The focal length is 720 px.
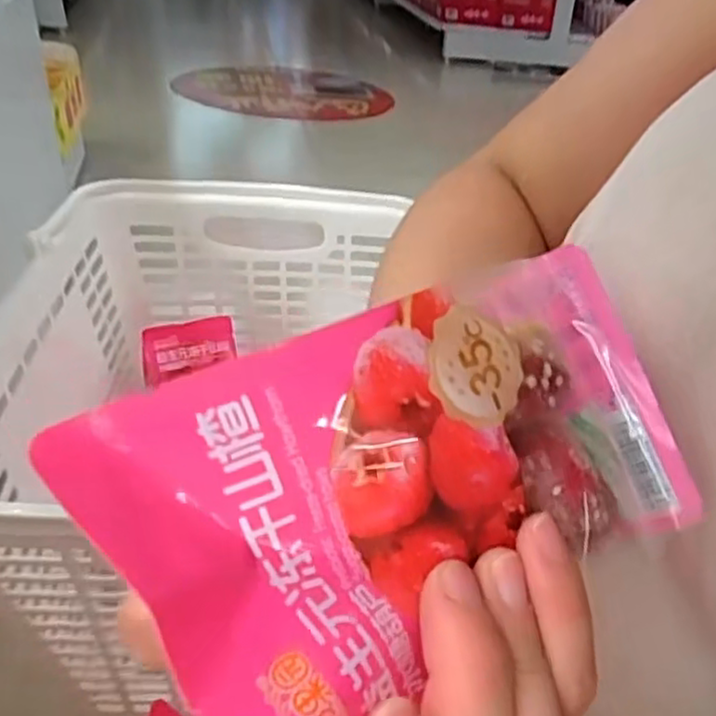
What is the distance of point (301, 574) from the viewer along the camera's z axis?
0.427 ft

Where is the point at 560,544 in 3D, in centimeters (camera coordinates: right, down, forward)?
(4.2, 3.9, 14.3)

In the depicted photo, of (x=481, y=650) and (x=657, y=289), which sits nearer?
(x=481, y=650)

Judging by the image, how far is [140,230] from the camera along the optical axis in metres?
0.691

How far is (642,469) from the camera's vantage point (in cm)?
17.9

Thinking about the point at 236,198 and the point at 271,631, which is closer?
the point at 271,631

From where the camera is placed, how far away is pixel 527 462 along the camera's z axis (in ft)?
0.523

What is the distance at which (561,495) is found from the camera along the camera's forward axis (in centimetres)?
15.4

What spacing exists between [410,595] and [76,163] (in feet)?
3.837

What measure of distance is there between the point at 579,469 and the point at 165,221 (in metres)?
0.596

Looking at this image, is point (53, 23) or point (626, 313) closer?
point (626, 313)

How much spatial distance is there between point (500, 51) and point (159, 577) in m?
2.392

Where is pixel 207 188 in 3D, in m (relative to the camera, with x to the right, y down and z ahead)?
(-0.130, -0.147, 0.690)

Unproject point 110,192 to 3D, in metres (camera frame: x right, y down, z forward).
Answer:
(-0.206, -0.136, 0.668)

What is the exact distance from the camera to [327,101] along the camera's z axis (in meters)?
1.811

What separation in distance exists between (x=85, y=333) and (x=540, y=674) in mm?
565

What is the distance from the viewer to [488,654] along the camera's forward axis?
4.95 inches

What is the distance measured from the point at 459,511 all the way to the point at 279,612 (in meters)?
0.041

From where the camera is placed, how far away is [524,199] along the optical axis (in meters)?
0.304

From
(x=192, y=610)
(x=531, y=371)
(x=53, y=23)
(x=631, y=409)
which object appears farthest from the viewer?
(x=53, y=23)

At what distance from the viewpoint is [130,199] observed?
2.228ft

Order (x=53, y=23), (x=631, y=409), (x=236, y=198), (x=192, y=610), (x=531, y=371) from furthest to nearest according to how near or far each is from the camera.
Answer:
(x=53, y=23)
(x=236, y=198)
(x=631, y=409)
(x=531, y=371)
(x=192, y=610)
